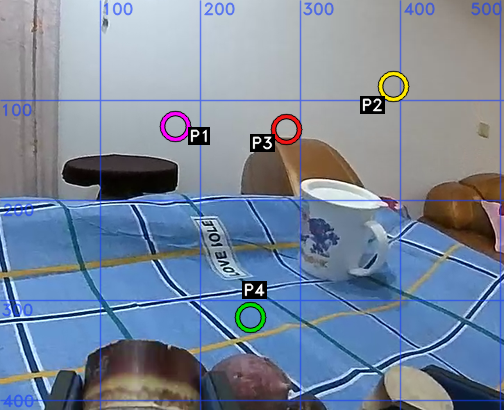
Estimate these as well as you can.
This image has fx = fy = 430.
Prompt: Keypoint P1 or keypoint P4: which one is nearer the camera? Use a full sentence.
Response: Between keypoint P1 and keypoint P4, the one that comes first in depth is keypoint P4.

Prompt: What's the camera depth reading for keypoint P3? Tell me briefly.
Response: Keypoint P3 lies at roughly 8.7ft from the camera.

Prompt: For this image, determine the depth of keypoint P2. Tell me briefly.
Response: The photo places keypoint P2 at a depth of 8.6ft.

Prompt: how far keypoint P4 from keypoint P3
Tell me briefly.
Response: Between keypoint P4 and keypoint P3, the distance is 7.8ft.

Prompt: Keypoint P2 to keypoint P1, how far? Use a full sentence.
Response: The segment joining keypoint P2 and keypoint P1 has a length of 4.7ft.

